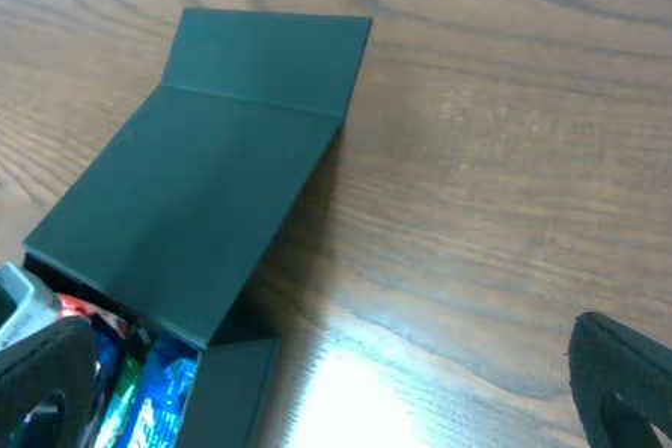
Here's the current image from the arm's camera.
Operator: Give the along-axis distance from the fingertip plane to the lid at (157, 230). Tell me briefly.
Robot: 22.7 cm ahead.
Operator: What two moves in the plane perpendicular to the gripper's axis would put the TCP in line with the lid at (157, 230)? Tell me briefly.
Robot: You'd move 12.1 cm left and 10.9 cm down.
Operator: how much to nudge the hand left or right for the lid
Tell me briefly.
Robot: Roughly 12.1 cm left.
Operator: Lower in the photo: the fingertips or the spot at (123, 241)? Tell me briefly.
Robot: In the photo, the fingertips appear lower than the spot at (123, 241).
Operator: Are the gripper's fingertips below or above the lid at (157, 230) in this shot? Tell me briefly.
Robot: In the shot, the gripper's fingertips are below the lid at (157, 230).
